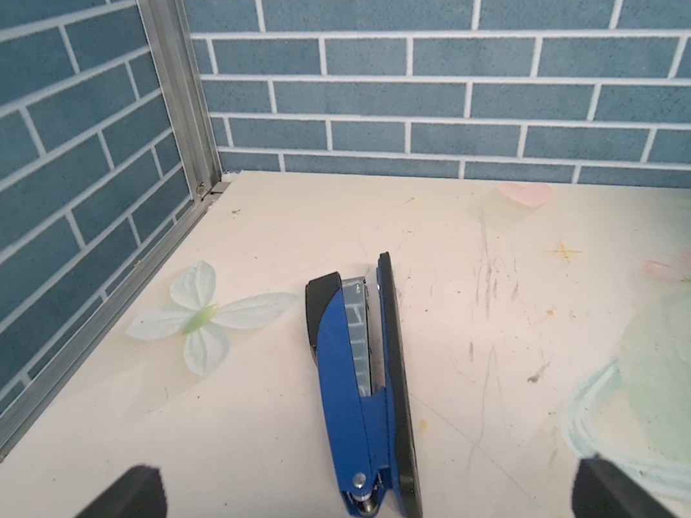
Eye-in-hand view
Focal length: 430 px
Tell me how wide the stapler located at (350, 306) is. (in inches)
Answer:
about 1.8 in
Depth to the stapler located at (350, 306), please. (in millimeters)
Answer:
about 278 mm
